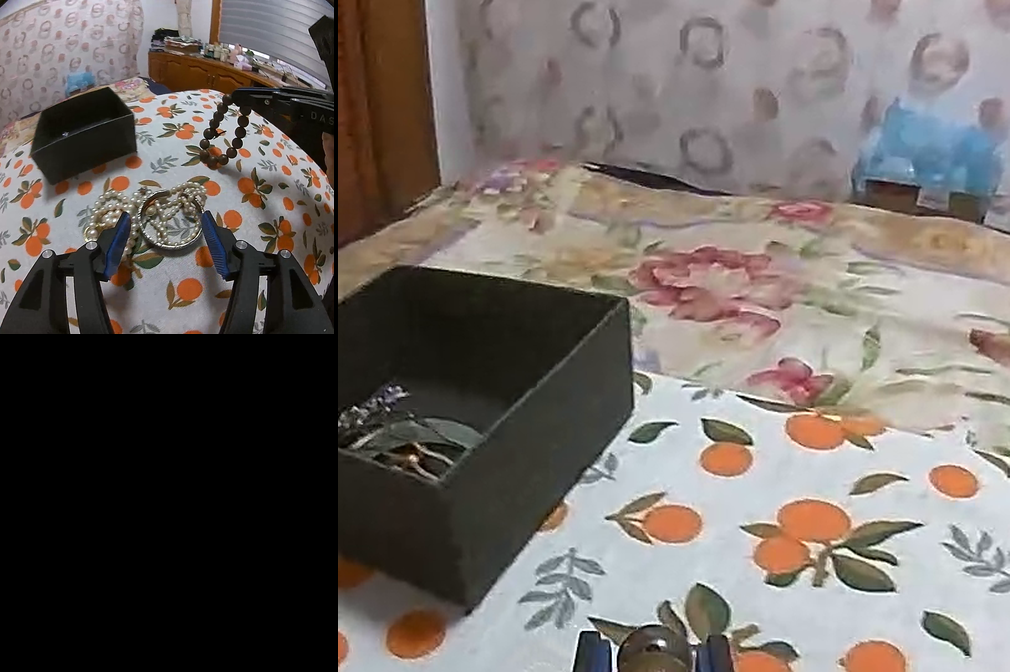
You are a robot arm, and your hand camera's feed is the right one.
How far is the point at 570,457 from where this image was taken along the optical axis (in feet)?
0.948

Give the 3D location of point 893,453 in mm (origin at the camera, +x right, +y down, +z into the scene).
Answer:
(92, 47, 310)

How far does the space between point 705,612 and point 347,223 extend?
51.78 inches

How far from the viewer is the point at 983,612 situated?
0.770 ft

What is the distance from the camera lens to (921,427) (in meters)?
0.820

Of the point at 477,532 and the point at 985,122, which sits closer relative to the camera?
the point at 477,532

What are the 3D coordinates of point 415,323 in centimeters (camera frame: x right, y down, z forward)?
(-12.4, -0.8, 35.6)

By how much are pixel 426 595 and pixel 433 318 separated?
14.8cm

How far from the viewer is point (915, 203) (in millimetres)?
1807

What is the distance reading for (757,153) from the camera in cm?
213.9

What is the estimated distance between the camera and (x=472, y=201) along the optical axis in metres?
1.387

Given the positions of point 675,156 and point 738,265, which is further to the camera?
point 675,156

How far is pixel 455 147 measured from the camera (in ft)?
7.895

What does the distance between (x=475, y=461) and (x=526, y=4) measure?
7.251 ft

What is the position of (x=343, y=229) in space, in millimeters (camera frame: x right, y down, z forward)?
(-611, -217, 1339)

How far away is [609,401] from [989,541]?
0.523ft

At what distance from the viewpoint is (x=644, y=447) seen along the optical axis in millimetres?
318

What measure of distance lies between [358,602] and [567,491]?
3.57 inches

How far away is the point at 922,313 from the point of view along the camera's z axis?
3.574 ft

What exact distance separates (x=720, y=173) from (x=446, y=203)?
100.4cm

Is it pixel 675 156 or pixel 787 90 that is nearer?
pixel 787 90

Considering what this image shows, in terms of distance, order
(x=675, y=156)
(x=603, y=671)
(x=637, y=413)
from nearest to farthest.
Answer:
(x=603, y=671)
(x=637, y=413)
(x=675, y=156)

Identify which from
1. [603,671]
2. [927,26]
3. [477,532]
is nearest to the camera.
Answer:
[603,671]
